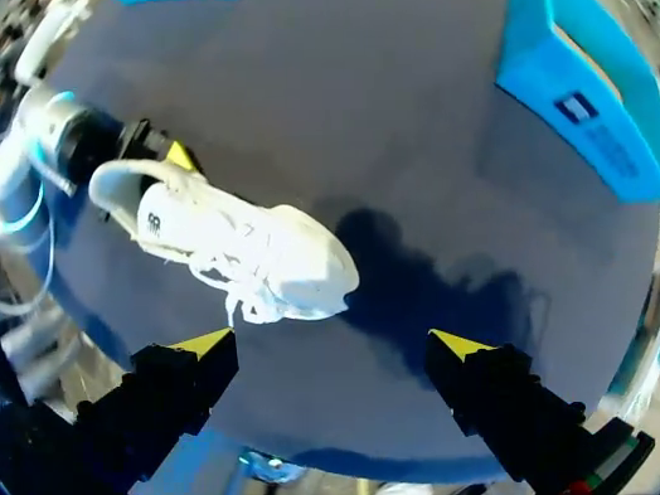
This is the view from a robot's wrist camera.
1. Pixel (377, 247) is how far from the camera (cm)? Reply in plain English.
Looking through the camera, pixel (377, 247) is about 28.8 cm away.
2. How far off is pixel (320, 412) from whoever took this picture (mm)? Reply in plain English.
Along the camera's viewing axis, pixel (320, 412) is 309 mm out.
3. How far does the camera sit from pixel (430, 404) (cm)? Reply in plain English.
Pixel (430, 404) is at a depth of 30.4 cm.
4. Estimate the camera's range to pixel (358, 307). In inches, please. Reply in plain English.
The distance from the camera to pixel (358, 307) is 11.6 in.
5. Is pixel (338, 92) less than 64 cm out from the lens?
yep
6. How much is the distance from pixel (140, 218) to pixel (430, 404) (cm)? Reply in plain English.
The real-world distance between pixel (140, 218) and pixel (430, 404) is approximately 40.3 cm.
